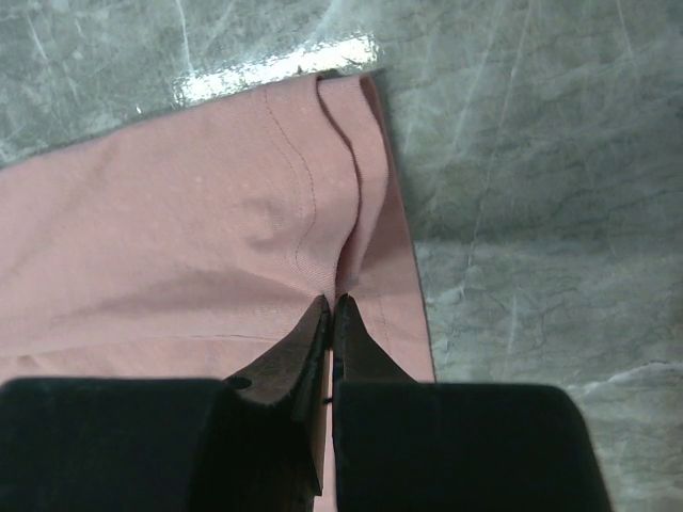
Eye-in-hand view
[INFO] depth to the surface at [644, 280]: 6.0 in
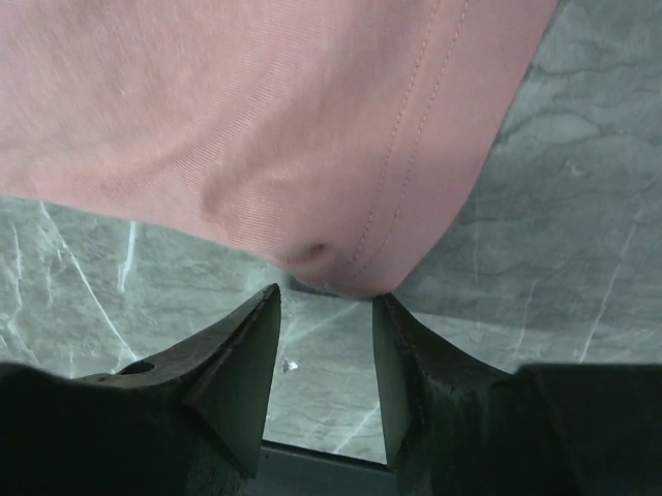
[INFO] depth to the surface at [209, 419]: 2.9 in
